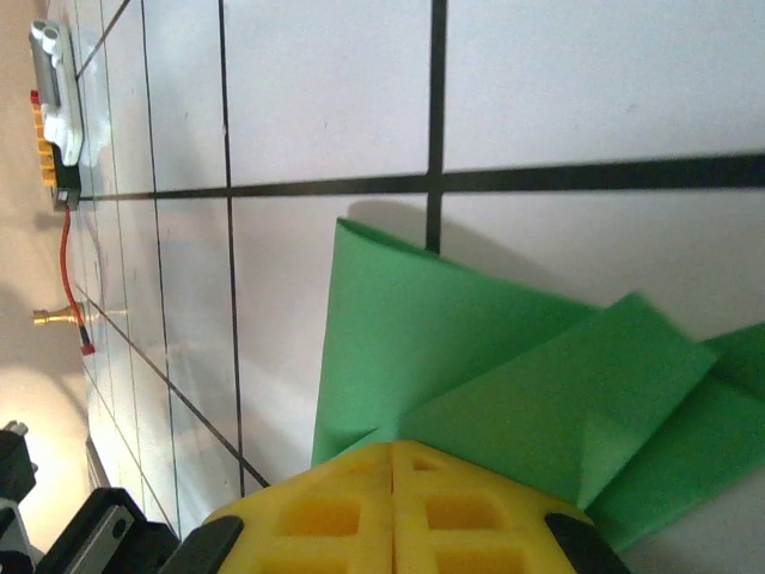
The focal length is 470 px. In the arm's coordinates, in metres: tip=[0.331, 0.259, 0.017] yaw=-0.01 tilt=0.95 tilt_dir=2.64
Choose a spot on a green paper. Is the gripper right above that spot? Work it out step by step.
Green paper: pixel (710, 443)
Where the gripper would land: (420, 456)
Gap right in the image ≈ 0.052 m
Gap up in the image ≈ 0.019 m
Image right, in the arm's axes = (cos(yaw), sin(yaw)) = (cos(-0.01), sin(-0.01)) = (1.000, -0.010)
Image up, in the arm's axes = (-sin(yaw), cos(yaw)) = (0.010, 1.000)
Move = gap right * image right + gap up * image up = 0.052 * (1.000, -0.010) + 0.019 * (0.010, 1.000) = (0.052, 0.018) m
Goal = tip + move = (0.331, 0.259) + (0.052, 0.018) = (0.383, 0.277) m
Distance to move = sqrt(0.052^2 + 0.018^2) = 0.055 m
Lined up (within 0.02 m)? 0.055 >= 0.02, so no
